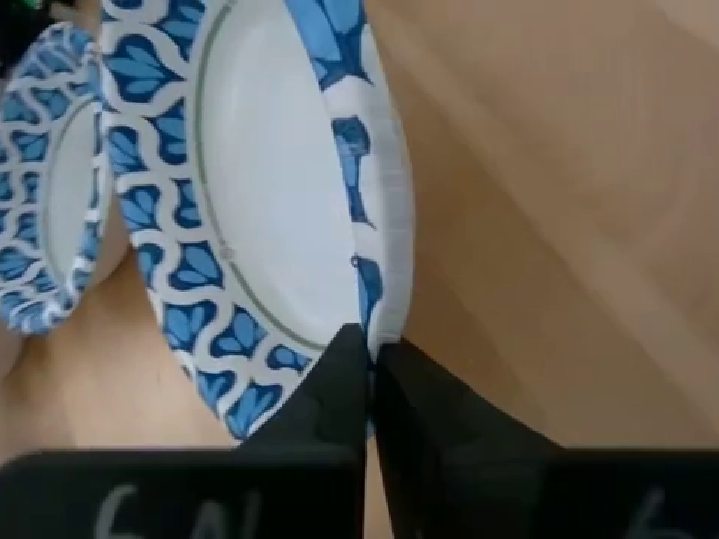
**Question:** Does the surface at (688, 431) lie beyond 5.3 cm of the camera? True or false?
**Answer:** True.

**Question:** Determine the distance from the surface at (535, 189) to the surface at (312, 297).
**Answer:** 7.8 cm.

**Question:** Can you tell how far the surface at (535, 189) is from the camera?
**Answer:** 14.9 cm.

